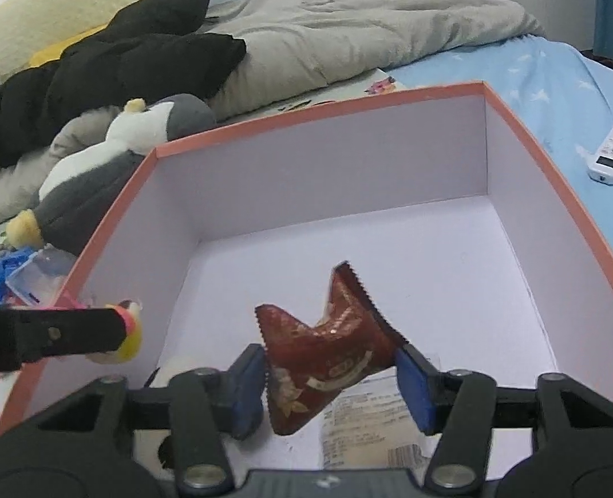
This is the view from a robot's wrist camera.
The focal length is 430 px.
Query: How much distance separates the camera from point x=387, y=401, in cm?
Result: About 25.1 cm.
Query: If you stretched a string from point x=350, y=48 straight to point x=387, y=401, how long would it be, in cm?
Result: About 60.0 cm.
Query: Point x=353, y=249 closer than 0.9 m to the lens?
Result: Yes
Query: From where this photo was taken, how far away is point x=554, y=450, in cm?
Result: 6.0 cm, roughly.
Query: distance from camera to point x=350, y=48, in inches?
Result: I'd estimate 26.1 in.
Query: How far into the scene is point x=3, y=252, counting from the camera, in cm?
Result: Depth: 47.0 cm.
